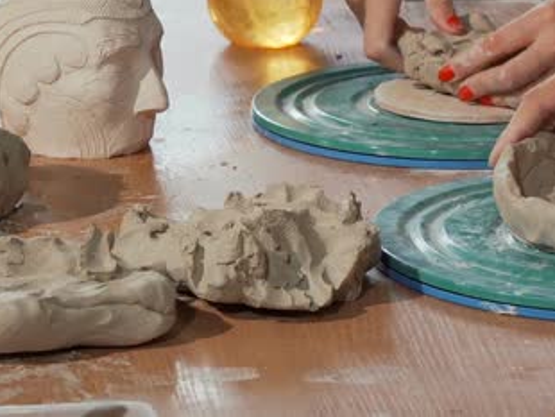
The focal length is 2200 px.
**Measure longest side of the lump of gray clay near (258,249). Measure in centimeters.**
Estimated 16.4cm.

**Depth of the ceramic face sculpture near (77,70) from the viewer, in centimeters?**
I'd estimate 161.2cm.

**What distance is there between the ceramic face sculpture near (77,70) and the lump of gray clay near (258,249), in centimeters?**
It comes to 32.7cm.

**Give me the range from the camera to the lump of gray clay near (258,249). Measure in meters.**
About 1.347m from the camera.

